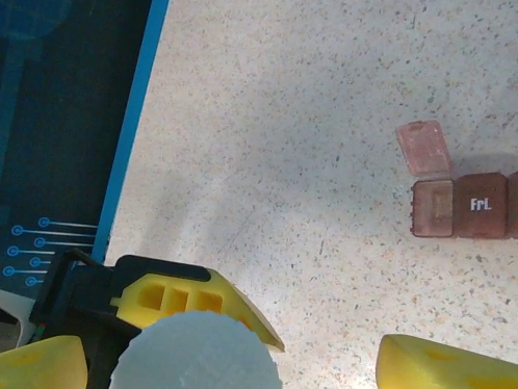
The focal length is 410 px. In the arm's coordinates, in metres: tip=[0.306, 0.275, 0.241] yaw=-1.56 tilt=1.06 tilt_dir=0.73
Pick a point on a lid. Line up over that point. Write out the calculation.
Lid: pixel (420, 137)
Going straight down, the gripper lands at: (230, 356)
Error right in the image ≈ -0.025 m, ignoring height (the point only appears right of the landing spot because of the viewpoint)
Error up in the image ≈ 0.115 m
Image right, in the arm's axes = (cos(yaw), sin(yaw)) = (cos(-1.56), sin(-1.56)) = (0.011, -1.000)
Image up, in the arm's axes = (-sin(yaw), cos(yaw)) = (1.000, 0.011)
Move = error right × image right + error up × image up = -0.025 × (0.011, -1.000) + 0.115 × (1.000, 0.011) = (0.115, 0.026) m
New position = tip + move = (0.306, 0.275) + (0.115, 0.026) = (0.421, 0.301) m
Distance to move = √(0.115² + 0.026²) = 0.118 m
Lined up before the move (within 0.02 m)? 0.118 ≥ 0.02, so no
